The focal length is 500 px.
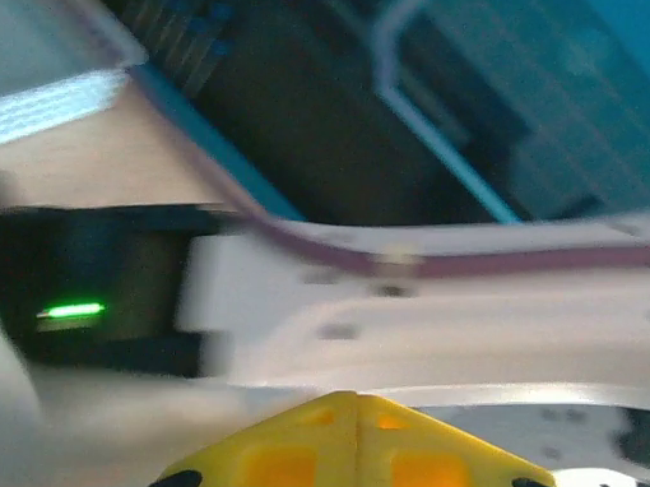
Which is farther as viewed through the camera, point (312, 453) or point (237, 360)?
point (237, 360)

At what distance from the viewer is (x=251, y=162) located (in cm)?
67.5

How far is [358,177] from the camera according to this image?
62.2cm

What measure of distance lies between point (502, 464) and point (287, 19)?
1.851 ft

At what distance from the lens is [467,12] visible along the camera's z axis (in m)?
0.475

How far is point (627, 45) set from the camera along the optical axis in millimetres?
436

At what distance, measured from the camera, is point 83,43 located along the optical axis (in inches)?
21.53

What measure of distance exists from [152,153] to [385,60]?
283 millimetres

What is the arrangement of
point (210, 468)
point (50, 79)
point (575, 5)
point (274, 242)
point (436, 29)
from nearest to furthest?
point (210, 468)
point (274, 242)
point (575, 5)
point (436, 29)
point (50, 79)

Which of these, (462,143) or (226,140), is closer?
(462,143)

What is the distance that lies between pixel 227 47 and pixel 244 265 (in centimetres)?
51.8

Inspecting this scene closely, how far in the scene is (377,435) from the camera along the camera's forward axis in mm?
74

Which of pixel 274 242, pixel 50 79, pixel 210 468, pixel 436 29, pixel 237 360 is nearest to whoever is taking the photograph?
pixel 210 468

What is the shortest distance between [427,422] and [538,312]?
0.075 meters

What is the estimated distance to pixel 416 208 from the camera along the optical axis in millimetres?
612

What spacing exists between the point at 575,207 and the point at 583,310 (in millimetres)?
449

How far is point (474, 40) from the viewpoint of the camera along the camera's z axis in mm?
485

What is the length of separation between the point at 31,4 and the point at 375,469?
0.653 meters

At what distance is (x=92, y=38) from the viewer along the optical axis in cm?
53.6

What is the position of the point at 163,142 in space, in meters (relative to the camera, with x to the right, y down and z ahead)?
(-0.190, -0.120, 0.594)

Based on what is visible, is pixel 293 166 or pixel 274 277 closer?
pixel 274 277

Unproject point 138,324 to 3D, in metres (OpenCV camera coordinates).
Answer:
(-0.052, 0.023, 0.141)

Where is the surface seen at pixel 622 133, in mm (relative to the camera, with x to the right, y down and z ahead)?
(296, -110, 475)
